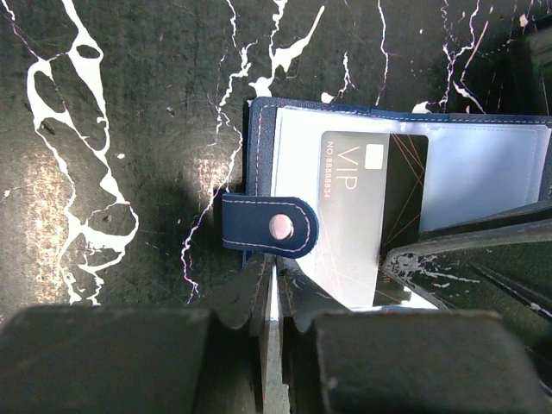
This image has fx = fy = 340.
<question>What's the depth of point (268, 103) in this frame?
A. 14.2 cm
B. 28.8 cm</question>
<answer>A.</answer>
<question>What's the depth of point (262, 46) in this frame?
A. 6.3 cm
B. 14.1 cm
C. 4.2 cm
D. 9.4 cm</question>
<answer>B.</answer>
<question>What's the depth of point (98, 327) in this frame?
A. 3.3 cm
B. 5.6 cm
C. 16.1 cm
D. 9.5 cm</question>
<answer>A.</answer>
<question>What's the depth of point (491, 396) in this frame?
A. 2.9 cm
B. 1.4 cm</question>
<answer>A.</answer>
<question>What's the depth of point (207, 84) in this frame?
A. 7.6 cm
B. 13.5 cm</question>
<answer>B.</answer>
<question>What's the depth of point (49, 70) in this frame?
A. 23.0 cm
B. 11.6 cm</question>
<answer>B.</answer>
